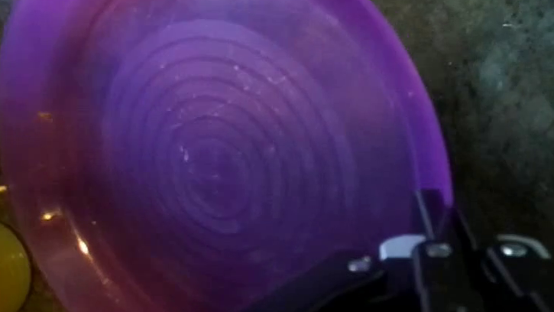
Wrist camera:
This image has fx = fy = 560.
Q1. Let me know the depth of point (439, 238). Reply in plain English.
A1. Maybe 13.1 cm.

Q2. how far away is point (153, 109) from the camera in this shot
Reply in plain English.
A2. It's 21.2 cm away.

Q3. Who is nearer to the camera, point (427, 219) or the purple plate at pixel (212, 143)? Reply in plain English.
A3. That would be point (427, 219).

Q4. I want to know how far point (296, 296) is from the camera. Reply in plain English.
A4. That's 10.8 cm.

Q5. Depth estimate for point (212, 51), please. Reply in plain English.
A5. 19.4 cm.

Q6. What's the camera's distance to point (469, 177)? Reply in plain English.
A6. Roughly 24.7 cm from the viewpoint.

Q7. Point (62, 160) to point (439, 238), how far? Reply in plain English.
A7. Approximately 16.1 cm.

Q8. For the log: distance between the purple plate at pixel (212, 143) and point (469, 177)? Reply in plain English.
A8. roughly 11.9 cm

